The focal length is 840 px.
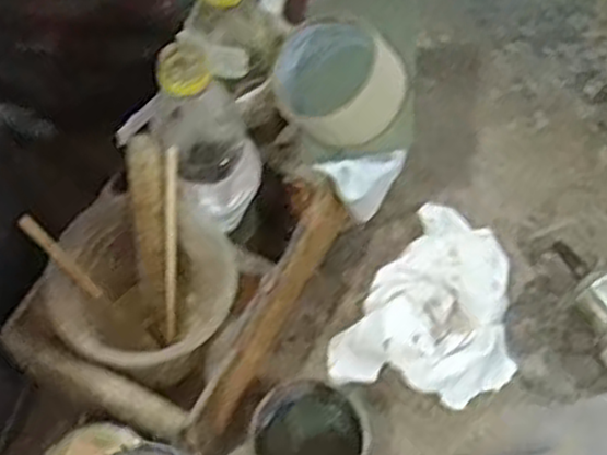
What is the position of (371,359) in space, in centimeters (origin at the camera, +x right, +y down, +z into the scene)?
(5.2, 10.2, 64.8)

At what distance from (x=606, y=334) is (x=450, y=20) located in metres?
0.35

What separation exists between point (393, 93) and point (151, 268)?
0.671 feet

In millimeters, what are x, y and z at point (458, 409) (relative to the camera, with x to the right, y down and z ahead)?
(119, 140, 642)

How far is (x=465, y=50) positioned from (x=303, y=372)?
1.195 feet

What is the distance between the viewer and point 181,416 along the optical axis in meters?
0.52

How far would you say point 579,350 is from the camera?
2.152ft

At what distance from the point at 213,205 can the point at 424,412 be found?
23.3 centimetres

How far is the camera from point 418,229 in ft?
2.30

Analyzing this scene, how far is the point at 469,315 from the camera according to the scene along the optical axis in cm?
66.4

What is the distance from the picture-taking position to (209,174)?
55.8 centimetres

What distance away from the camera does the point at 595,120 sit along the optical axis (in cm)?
77.3

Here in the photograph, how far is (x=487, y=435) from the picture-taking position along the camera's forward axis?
635 millimetres

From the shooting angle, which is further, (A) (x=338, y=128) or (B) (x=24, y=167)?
(B) (x=24, y=167)

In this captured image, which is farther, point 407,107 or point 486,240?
point 486,240

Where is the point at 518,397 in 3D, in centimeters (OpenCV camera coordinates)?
(16.8, 13.2, 65.1)

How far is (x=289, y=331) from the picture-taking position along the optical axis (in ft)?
2.27

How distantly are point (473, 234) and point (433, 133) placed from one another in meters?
0.12

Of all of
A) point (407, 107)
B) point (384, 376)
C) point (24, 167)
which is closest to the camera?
point (407, 107)

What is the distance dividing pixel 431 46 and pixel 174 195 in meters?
0.37

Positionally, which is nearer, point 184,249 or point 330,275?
point 184,249

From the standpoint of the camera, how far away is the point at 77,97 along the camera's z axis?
2.451 ft

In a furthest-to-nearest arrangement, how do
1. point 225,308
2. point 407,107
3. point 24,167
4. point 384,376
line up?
point 24,167 > point 384,376 > point 407,107 > point 225,308
